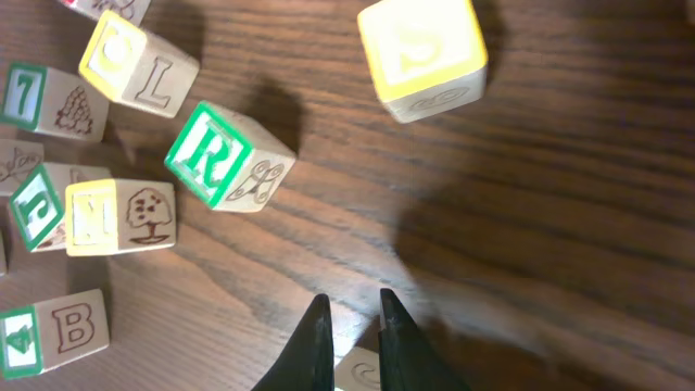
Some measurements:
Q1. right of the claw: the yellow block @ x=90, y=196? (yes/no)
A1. No

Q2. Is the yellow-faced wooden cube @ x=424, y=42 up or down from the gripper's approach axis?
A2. up

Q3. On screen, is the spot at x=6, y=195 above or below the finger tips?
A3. Above

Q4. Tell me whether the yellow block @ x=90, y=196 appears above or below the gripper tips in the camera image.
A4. Above

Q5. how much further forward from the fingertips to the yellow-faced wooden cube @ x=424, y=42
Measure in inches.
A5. 1.4

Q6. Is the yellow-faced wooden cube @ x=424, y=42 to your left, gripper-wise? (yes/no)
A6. No

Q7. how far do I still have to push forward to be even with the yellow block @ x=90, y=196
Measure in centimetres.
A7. 5.8

